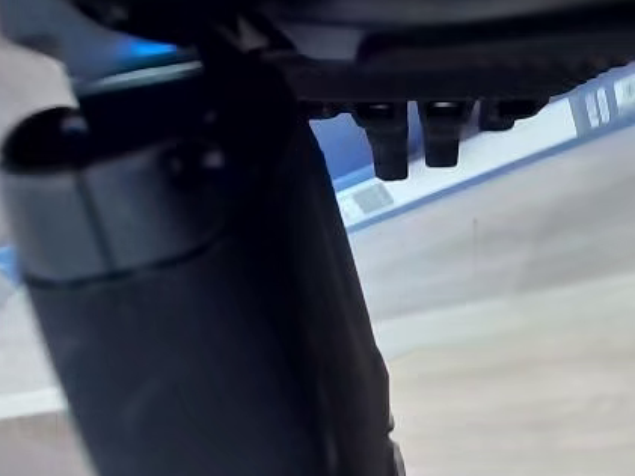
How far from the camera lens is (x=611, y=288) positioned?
13.4 cm

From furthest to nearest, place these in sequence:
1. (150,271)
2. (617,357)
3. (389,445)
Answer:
(617,357) > (389,445) > (150,271)

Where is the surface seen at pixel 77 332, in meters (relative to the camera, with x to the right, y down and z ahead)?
(-0.026, 0.010, 0.055)

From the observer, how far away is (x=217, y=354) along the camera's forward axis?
0.055 m

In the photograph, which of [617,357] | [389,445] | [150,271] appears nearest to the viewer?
[150,271]

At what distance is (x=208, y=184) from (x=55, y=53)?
31 millimetres

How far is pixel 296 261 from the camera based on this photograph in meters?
0.059

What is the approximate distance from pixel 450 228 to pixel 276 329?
0.518 ft

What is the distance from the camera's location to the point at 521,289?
0.150 meters

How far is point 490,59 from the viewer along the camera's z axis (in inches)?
2.41

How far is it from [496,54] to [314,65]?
26 millimetres

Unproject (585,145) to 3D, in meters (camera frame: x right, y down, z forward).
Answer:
(0.119, -0.041, 0.188)

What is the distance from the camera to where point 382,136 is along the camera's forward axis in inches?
4.68

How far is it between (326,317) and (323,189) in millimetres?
19

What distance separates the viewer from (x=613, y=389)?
12.3 cm

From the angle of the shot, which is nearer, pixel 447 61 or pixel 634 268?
pixel 447 61

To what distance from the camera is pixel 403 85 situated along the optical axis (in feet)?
0.235

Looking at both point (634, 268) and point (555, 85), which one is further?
point (634, 268)

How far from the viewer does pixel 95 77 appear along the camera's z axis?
0.197 ft

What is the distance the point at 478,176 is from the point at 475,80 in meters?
0.151

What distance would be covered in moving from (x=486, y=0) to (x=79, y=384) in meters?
0.065

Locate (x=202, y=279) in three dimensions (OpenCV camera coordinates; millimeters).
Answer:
(-12, 4, 52)

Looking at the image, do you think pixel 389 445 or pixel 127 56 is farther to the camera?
pixel 389 445
